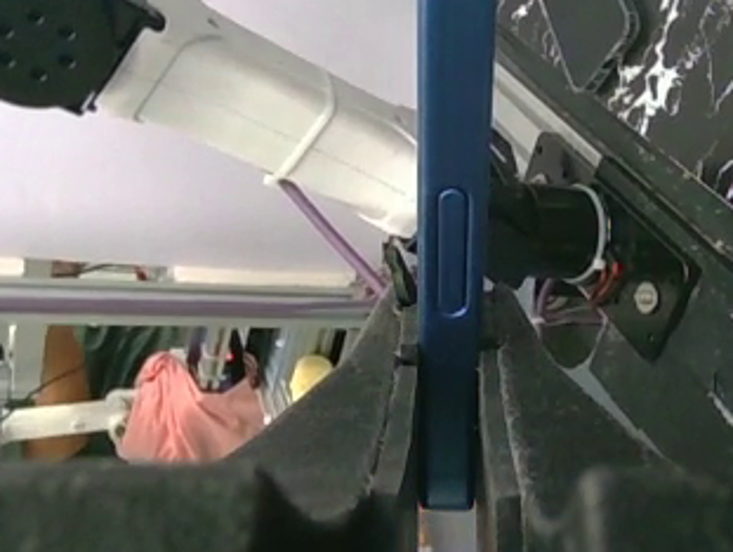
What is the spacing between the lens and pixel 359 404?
3.83 inches

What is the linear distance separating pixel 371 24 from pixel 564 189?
1.016 feet

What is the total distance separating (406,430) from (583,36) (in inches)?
22.72

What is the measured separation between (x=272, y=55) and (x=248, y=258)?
46.0 centimetres

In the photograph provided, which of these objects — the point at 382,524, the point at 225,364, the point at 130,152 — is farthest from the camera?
the point at 225,364

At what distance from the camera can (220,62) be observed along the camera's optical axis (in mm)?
436

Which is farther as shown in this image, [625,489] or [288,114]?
[288,114]

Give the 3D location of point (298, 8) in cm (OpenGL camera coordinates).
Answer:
(-5.8, 23.1, -78.9)

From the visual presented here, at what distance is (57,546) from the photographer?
0.035 metres

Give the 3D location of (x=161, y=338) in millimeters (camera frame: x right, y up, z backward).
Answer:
(-334, -99, -1592)

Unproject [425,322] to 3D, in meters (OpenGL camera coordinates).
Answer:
(0.007, -0.005, -0.109)

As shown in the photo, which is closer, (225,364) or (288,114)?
(288,114)

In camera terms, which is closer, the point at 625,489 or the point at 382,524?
the point at 625,489

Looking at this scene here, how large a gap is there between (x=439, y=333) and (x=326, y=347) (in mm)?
987

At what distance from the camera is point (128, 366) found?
1575 mm

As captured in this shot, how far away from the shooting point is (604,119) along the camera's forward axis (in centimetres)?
61.1

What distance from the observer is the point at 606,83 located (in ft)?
1.991

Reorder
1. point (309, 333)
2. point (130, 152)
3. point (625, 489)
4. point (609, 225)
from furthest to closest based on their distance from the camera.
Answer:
1. point (309, 333)
2. point (130, 152)
3. point (609, 225)
4. point (625, 489)

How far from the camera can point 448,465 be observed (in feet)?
0.383

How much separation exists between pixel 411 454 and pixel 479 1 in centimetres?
4.6

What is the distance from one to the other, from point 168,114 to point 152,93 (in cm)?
1.5

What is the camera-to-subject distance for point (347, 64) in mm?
833

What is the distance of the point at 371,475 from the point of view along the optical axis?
0.081 metres
